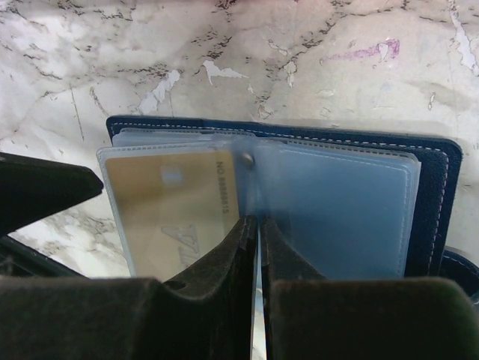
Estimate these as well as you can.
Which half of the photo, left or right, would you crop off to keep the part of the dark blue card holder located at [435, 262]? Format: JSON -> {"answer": "left"}
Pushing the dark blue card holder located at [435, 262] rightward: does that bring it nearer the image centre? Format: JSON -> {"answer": "no"}
